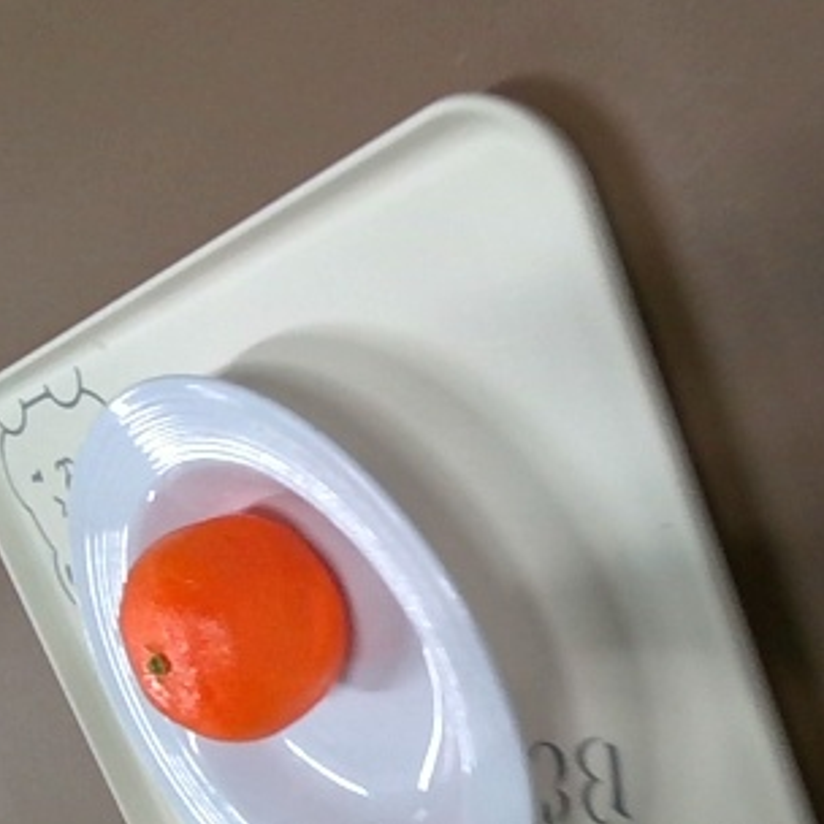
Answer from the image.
To place the plate at (399, 781) at the orange at (231, 605), the robot would have to move it horizontally to the left in the image.
Vertical direction of the orange at (231, 605) from the plate at (399, 781) in the frame: up
